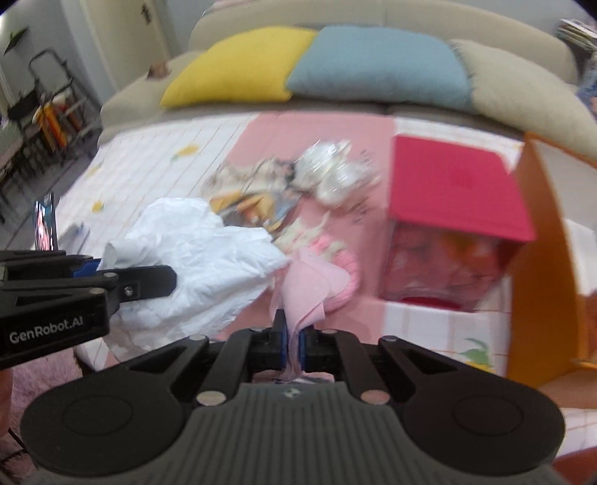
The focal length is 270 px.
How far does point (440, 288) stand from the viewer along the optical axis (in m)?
0.23

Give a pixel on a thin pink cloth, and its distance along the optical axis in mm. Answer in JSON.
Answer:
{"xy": [306, 287], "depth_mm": 121}

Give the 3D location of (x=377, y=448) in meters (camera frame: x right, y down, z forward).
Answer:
(0.015, 0.036, 0.040)

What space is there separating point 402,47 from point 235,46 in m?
0.47

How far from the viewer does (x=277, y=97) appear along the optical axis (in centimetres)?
56.0

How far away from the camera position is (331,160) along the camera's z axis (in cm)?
33.1

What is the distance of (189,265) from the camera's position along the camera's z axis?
15.5 cm

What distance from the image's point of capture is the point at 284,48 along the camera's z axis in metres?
0.59

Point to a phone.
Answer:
[45,224]

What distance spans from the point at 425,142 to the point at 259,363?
0.772ft

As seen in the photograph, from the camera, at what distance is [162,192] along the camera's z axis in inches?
17.11

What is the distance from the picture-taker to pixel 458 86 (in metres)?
0.43

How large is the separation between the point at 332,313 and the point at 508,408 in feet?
0.73

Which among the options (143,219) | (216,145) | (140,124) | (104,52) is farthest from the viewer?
(104,52)

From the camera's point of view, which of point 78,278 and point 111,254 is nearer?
point 78,278

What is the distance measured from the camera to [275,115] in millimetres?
537

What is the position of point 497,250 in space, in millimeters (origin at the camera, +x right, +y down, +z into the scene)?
(156, 0, 174)

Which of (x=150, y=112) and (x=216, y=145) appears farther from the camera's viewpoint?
(x=150, y=112)

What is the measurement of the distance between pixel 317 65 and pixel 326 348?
1.996ft
